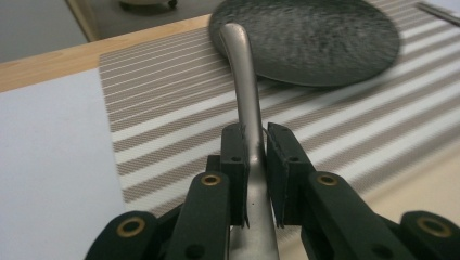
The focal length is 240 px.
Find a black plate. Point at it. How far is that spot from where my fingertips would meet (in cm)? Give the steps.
Where the fingertips would meet: at (250, 145), depth ≈ 11.4 cm
Black plate: at (324, 41), depth ≈ 26.5 cm
Forward = object depth - fingertip depth = 26.5 - 11.4 = 15.1 cm
Right of the fingertips ≈ 9.7 cm
Down from the fingertips ≈ -10.7 cm
Straight-line distance = √(forward² + right² + down²) = √(15.1² + 9.7² + (-10.7)²) = 20.9 cm
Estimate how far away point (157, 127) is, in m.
0.202
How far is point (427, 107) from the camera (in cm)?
21.2
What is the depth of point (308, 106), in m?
0.214
